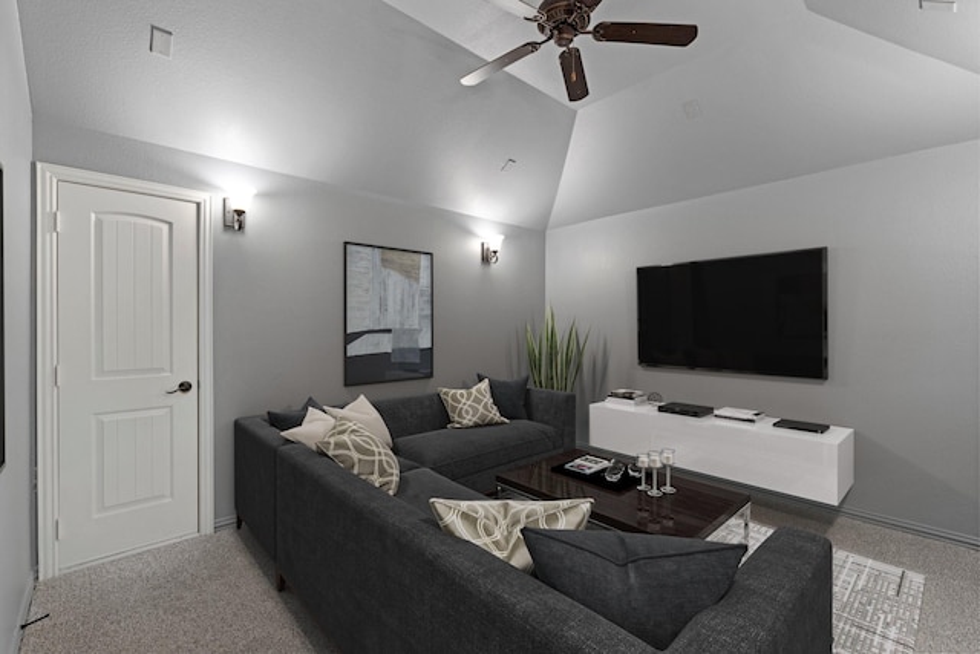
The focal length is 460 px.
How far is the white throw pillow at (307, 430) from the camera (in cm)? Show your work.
Opposite edges: (321, 410), (296, 443)
Physical size ≈ 23.0 cm
Apparent size = √((321 − 296)² + (443 − 410)²) = 41 px
Distance from the camera = focal length × physical size / apparent size = 460 × 23.0 / 41 = 258.0 cm
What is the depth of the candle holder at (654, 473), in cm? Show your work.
Opposite edges: (655, 451), (655, 497)
Physical size ≈ 24.4 cm
Apparent size = 497 − 451 = 46 px
Distance from the camera = focal length × physical size / apparent size = 460 × 24.4 / 46 = 244.0 cm
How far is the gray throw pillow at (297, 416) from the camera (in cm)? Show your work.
Opposite edges: (268, 423), (321, 405)
Physical size ≈ 34.9 cm
Apparent size = √((321 − 268)² + (423 − 405)²) = 56 px
Distance from the camera = focal length × physical size / apparent size = 460 × 34.9 / 56 = 286.7 cm
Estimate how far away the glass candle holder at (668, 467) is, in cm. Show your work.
Opposite edges: (666, 448), (668, 494)
Physical size ≈ 24.6 cm
Apparent size = √((668 − 666)² + (494 − 448)²) = 46 px
Distance from the camera = focal length × physical size / apparent size = 460 × 24.6 / 46 = 246.0 cm
